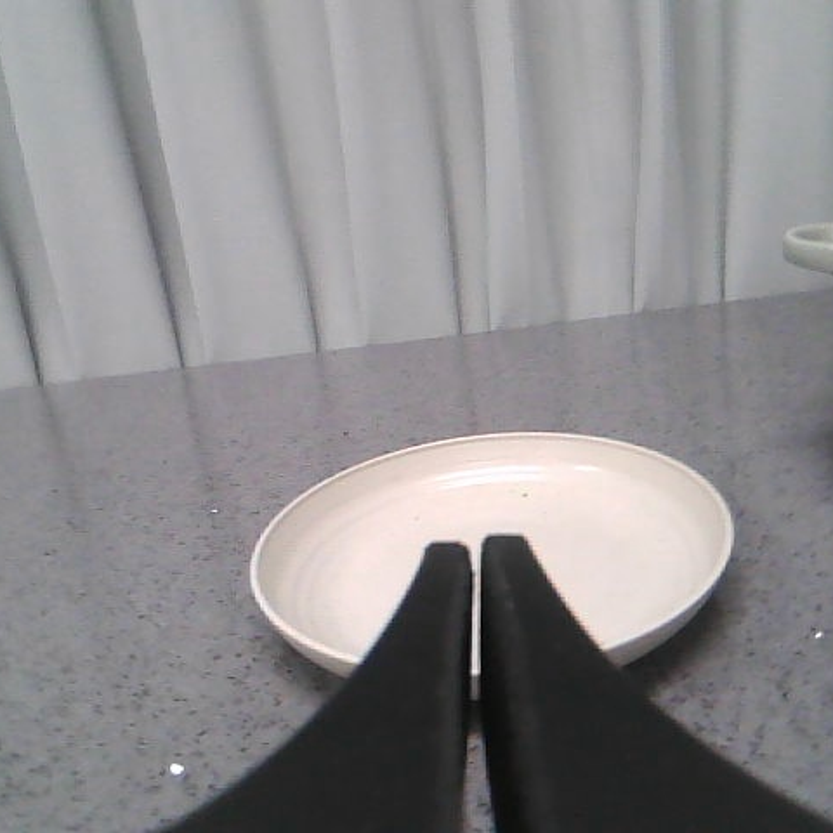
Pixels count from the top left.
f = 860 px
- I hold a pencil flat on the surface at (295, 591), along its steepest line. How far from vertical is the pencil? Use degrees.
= 53
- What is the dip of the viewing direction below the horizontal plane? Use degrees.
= 20
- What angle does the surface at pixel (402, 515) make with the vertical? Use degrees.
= 76
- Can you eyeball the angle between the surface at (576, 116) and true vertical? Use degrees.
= 2
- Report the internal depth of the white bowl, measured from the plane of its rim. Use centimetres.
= 2
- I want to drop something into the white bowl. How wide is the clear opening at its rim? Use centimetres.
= 18
